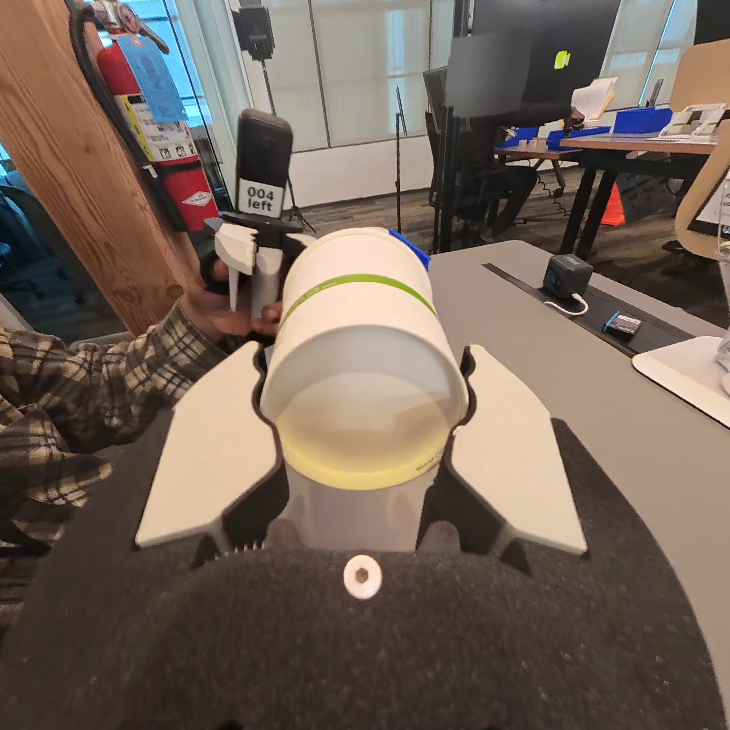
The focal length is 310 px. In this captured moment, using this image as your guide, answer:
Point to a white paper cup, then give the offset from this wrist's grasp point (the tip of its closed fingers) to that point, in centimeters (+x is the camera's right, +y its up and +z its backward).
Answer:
(361,343), offset (-0.1, -0.4, 6.2)

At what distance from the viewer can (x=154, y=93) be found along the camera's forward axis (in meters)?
0.54

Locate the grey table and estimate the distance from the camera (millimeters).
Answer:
[573, 395], 392 millimeters

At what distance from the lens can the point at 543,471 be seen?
0.235 feet

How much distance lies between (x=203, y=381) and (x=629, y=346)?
570mm

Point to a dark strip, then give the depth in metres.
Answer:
(632,327), 0.474 metres

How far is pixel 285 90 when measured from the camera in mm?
3976

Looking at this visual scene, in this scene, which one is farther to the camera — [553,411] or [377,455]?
[553,411]

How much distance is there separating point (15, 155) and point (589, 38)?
5.26m

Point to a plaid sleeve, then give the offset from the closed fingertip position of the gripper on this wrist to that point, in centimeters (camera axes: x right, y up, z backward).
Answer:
(79, 379), offset (-33.9, -2.6, -22.0)

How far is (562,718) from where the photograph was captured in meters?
0.04

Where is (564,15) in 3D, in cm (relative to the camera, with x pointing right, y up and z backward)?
(207.9, 363.8, -318.8)

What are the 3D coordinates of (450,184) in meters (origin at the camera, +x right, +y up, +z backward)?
(0.351, 0.738, -1.252)

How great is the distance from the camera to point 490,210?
2627 millimetres

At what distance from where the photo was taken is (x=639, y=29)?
4532 millimetres

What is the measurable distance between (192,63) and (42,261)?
275.1 centimetres

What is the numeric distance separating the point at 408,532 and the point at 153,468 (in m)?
0.27

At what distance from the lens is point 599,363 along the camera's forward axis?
434 mm

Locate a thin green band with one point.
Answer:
[365,278]

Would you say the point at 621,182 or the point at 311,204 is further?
the point at 311,204

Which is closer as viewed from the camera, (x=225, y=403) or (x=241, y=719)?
(x=241, y=719)

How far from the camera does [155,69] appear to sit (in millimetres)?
534
